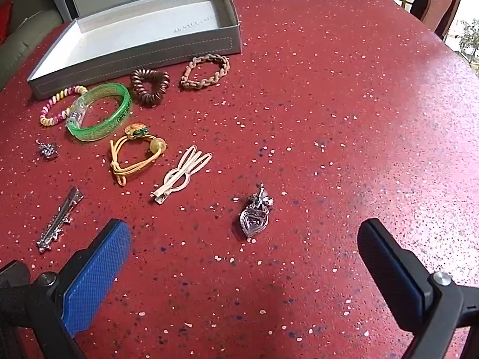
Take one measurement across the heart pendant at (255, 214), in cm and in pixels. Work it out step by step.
Real size: about 3.0 cm
Edge pixels: (243, 234), (268, 196)
Size in the image = sqrt((268 - 243)^2 + (234 - 196)^2) = 45 px
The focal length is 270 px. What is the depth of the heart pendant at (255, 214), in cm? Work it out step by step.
Depth = focal length * real size / size in the image = 270 * 3.0 / 45 = 18.0 cm
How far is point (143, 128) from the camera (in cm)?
22.3
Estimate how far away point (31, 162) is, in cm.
22.3
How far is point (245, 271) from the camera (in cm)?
15.1
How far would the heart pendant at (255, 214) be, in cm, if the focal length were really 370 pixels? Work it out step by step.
Depth = focal length * real size / size in the image = 370 * 3.0 / 45 = 24.7 cm
